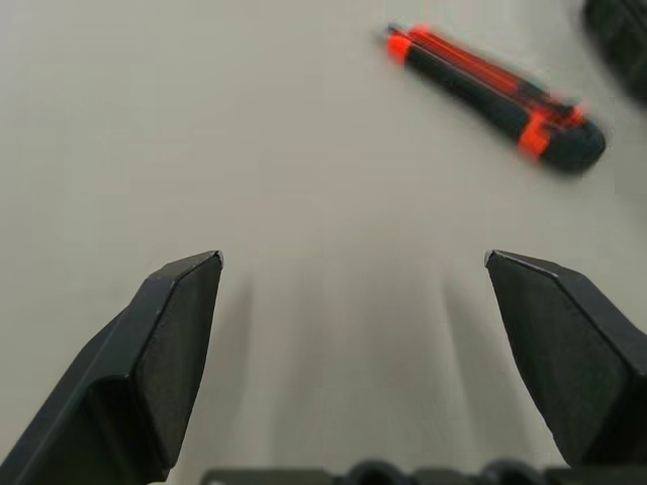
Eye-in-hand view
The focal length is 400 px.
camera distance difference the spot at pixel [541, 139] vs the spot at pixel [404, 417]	62 mm
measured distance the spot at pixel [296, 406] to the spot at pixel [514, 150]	145 mm
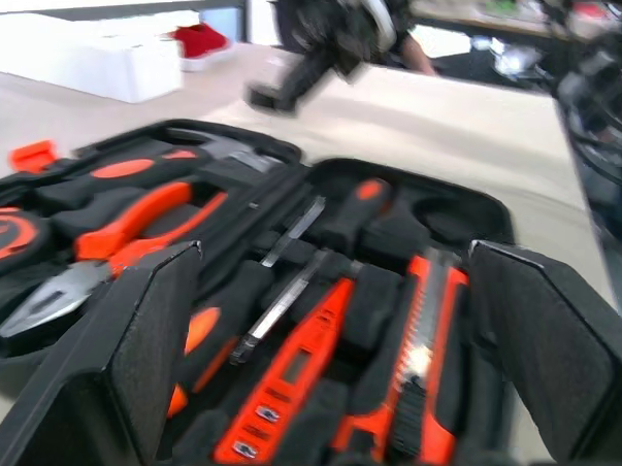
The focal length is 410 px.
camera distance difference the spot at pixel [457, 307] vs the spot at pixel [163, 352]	120 mm
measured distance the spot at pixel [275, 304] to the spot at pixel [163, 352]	115 mm
